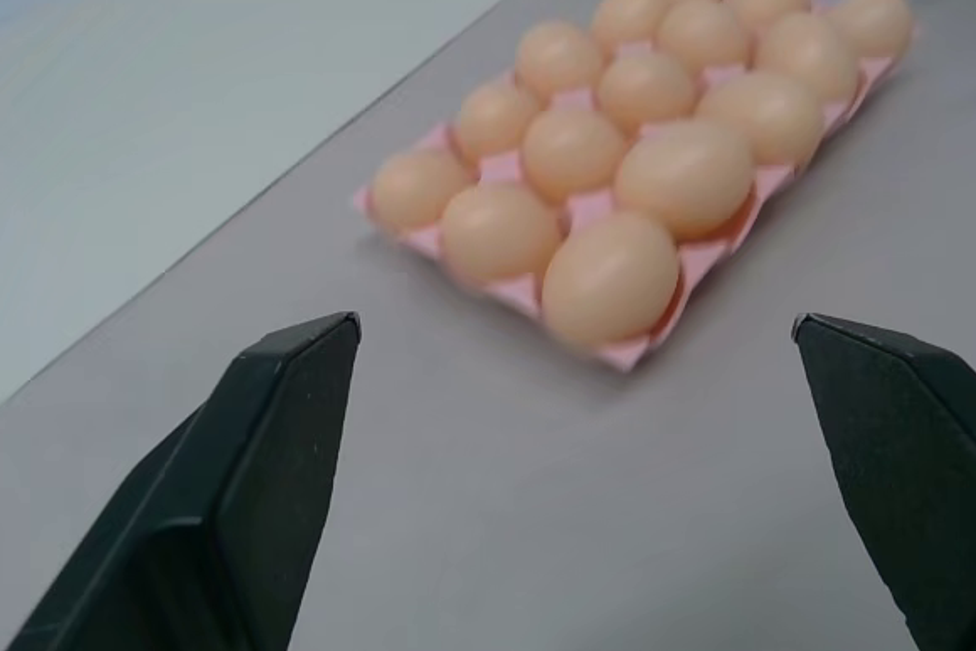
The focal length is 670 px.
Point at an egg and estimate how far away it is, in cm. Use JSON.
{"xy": [610, 283], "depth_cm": 19.7}
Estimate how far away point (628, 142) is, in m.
0.254
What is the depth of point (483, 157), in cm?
25.6
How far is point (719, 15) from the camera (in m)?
0.273
